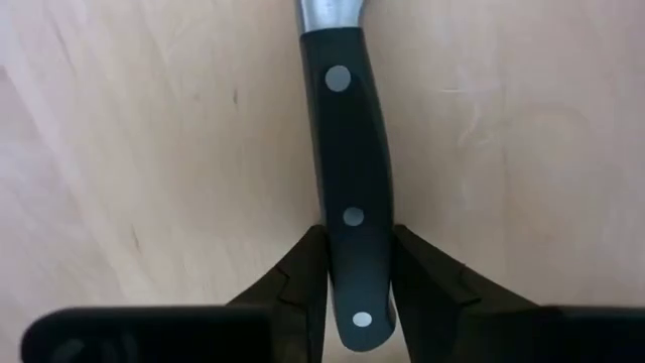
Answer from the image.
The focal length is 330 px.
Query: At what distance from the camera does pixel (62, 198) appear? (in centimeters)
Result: 11.1 centimeters
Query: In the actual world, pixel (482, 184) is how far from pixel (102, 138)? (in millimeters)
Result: 118 millimeters
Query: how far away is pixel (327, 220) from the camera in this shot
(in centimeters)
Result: 9.0 centimeters
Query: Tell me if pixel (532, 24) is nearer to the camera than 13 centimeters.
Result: yep
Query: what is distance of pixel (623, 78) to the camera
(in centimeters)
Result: 8.2 centimeters
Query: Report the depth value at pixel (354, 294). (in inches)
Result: 3.8 inches
